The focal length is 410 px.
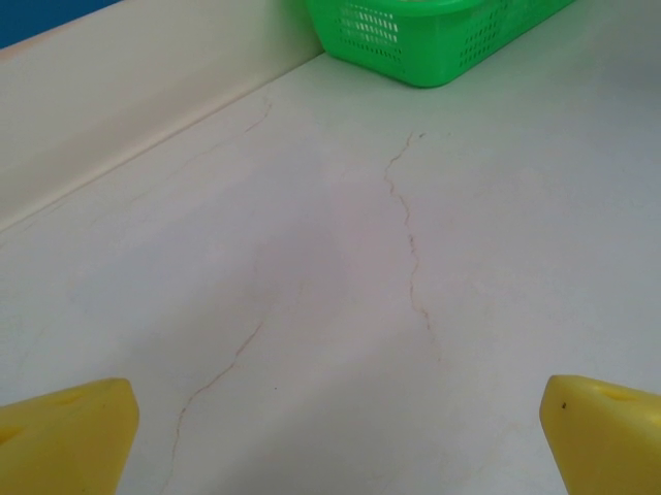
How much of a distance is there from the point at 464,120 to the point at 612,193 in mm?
144

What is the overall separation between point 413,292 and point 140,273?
21.3 cm

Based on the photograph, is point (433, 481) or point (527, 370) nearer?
point (433, 481)

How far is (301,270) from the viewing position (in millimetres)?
296

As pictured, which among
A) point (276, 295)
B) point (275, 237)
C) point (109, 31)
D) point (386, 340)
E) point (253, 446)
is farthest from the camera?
point (109, 31)

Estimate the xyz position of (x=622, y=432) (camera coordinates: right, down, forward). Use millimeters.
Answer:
(50, 32, 69)

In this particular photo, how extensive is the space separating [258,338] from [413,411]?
10.7cm

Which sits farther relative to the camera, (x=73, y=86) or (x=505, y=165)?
(x=73, y=86)

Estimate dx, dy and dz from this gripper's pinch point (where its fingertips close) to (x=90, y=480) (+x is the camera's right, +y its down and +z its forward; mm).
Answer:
(-49, 11, -14)

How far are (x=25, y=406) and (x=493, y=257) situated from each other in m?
0.26

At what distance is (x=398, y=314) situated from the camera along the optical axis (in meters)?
0.26

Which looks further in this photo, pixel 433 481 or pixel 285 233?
pixel 285 233

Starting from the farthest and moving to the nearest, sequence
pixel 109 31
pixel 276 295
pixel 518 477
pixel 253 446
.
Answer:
pixel 109 31 → pixel 276 295 → pixel 253 446 → pixel 518 477

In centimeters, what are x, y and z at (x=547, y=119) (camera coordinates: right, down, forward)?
(19.5, -11.5, 36.1)

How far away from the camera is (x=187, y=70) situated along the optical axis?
463mm

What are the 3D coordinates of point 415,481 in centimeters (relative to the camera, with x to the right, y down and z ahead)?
(4.1, 11.4, 19.6)

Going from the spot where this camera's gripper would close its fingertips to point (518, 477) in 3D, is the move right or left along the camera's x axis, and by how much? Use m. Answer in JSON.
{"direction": "right", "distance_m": 0.087}

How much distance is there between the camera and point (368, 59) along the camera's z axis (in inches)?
17.83

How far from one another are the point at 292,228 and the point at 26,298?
22.5 centimetres

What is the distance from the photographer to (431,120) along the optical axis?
15.36 inches

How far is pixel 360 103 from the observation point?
432 mm

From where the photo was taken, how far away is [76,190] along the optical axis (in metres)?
0.42

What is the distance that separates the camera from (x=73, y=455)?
0.07m

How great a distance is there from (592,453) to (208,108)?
0.51m

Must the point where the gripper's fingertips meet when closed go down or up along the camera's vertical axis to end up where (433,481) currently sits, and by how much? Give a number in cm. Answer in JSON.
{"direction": "down", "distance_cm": 7.9}

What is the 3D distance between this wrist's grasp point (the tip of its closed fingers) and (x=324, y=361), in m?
0.16

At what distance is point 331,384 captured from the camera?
23.6cm
